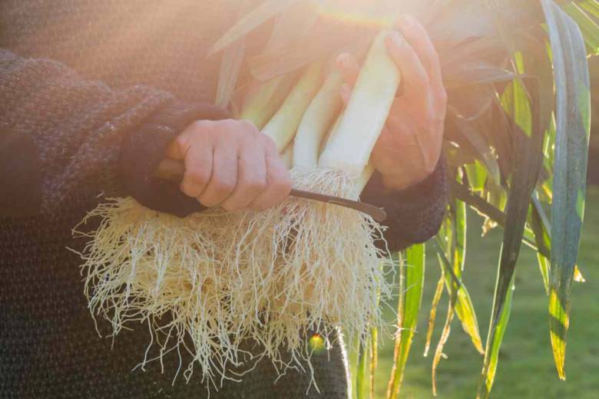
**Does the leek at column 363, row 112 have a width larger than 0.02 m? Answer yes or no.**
yes

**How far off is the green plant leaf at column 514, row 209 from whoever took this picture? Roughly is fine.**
around 1.5 m

